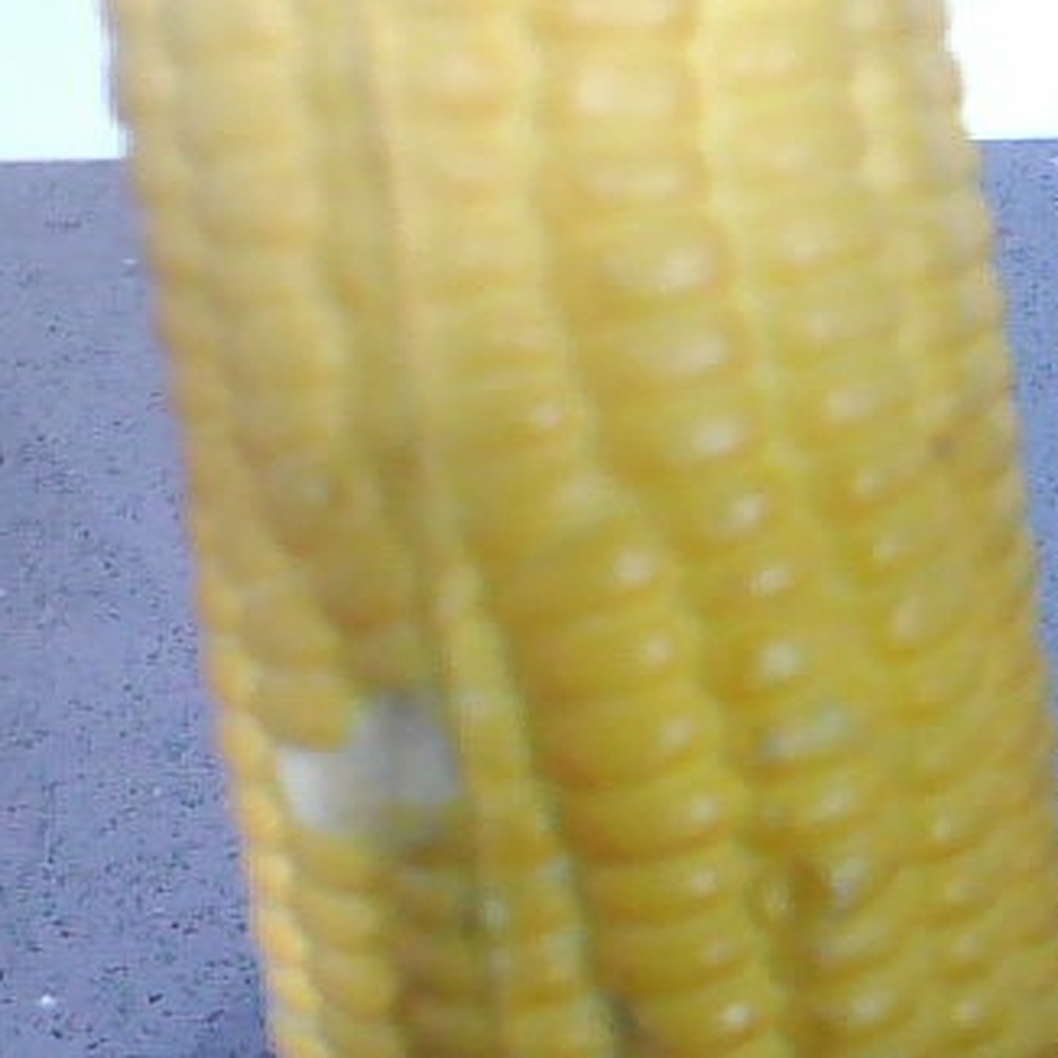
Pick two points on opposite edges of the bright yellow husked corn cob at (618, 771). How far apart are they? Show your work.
Real size ≈ 4.5 cm
Edge pixels: (242, 825), (1046, 710)
Size in the image = √((1046 − 242)² + (825 − 710)²) = 812 px
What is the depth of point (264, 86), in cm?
7.4
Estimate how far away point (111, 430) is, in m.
0.509
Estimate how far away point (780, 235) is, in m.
0.078
